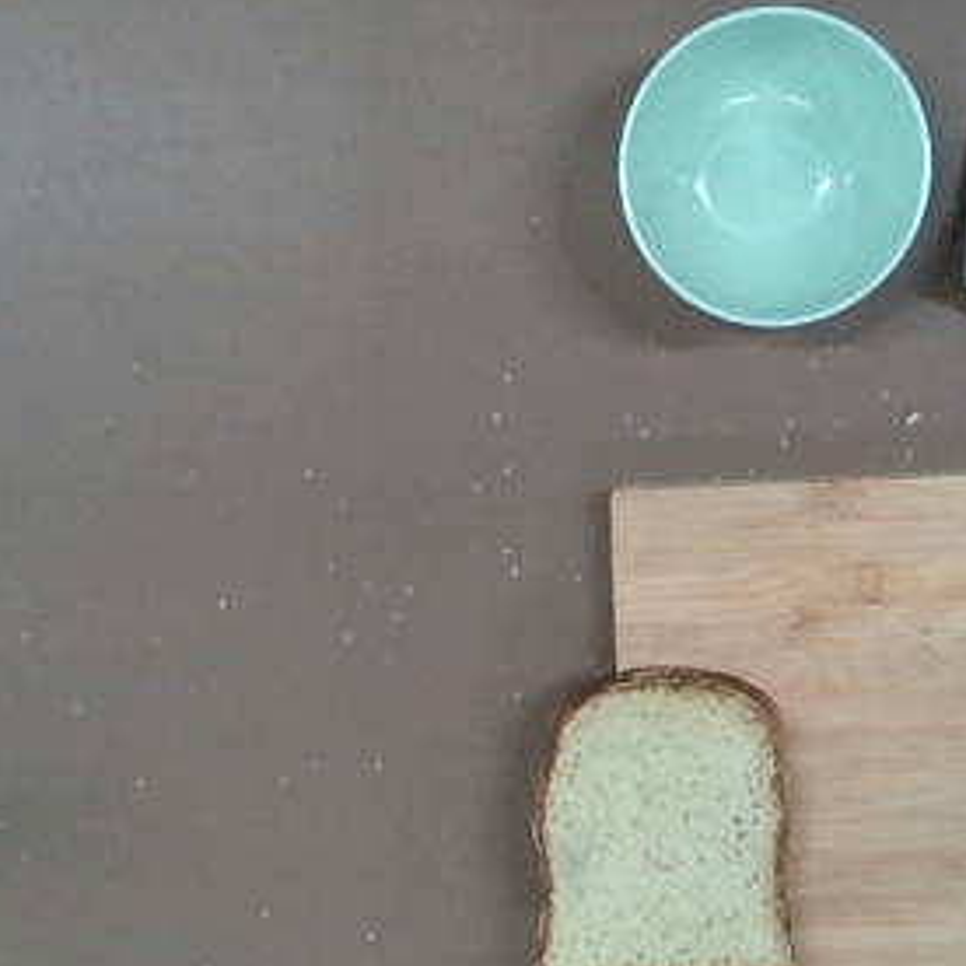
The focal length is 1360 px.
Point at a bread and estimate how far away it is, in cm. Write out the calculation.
Location: (663, 813)
Edges: (537, 827), (785, 827)
Apparent span = 785 - 537 = 248 px
Actual span ~ 10.7 cm
Depth = focal length * actual span / apparent span = 1360 * 10.7 / 248 = 58.7 cm
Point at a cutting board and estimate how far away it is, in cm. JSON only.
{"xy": [936, 645], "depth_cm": 58.8}
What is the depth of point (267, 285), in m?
0.581
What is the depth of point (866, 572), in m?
0.583
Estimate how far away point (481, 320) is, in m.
0.583
